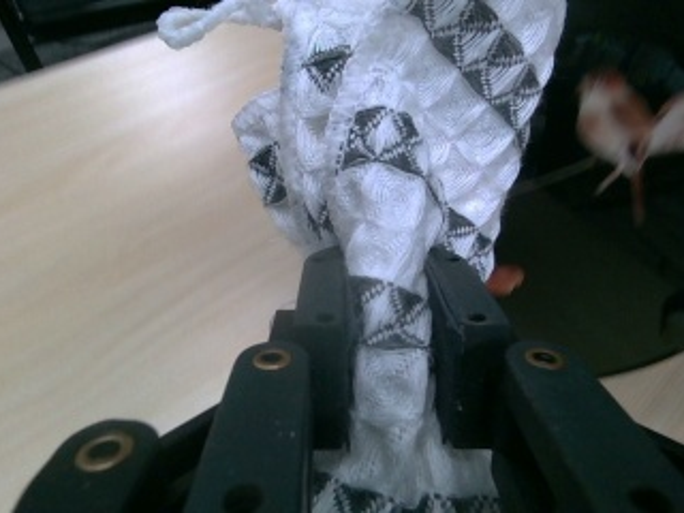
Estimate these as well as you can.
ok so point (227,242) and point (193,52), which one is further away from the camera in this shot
Point (193,52)

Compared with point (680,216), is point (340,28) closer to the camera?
Yes

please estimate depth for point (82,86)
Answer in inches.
Around 13.5 inches

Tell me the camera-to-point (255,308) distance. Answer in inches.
Around 10.7 inches

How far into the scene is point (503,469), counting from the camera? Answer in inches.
Around 2.9 inches

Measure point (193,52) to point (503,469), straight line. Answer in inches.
Around 15.5 inches

